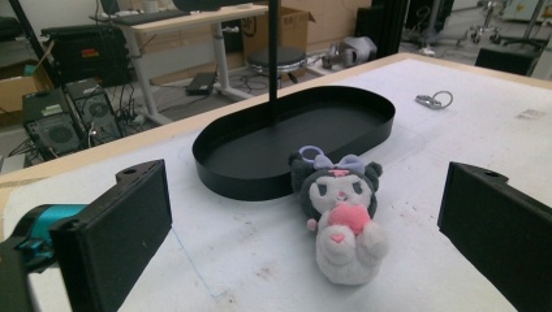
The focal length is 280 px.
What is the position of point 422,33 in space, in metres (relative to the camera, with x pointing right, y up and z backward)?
(1.725, 1.451, -3.310)

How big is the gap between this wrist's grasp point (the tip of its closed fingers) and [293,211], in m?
0.17

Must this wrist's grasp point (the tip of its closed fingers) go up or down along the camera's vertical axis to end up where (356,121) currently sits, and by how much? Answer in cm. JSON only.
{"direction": "up", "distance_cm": 6.0}

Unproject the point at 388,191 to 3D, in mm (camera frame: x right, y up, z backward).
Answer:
(119, -38, -299)

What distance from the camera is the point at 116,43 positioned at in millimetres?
2269

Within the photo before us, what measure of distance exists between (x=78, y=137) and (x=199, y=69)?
1.39 m

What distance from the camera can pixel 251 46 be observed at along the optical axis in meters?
2.39

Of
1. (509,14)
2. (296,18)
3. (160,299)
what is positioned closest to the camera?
(160,299)

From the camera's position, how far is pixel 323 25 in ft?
9.86

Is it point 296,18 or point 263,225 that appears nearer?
point 263,225

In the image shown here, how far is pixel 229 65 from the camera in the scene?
2.64 meters

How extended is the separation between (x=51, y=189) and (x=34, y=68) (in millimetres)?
2154

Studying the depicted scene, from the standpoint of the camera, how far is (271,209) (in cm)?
28.3

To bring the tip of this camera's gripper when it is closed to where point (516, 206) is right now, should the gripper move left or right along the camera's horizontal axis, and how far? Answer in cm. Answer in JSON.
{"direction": "right", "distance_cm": 4.9}

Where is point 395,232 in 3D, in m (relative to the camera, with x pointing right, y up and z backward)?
(0.107, -0.069, -0.255)

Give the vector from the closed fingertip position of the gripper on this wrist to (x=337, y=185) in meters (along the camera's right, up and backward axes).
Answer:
(0.041, -0.017, -0.118)

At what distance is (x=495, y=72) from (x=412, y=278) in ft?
2.16

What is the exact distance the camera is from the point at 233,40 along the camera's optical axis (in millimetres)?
2522

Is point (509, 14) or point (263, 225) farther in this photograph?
point (509, 14)

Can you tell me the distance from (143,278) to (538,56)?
7.572 feet

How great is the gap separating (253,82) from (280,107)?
203.3 centimetres

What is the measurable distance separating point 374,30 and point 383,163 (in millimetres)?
3137

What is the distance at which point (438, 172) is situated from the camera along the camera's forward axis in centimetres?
32.4

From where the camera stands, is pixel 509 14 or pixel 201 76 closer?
pixel 201 76

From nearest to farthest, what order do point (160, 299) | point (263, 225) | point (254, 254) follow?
point (160, 299), point (254, 254), point (263, 225)

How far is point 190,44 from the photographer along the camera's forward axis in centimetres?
180.2

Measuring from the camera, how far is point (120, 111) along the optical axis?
1.86m
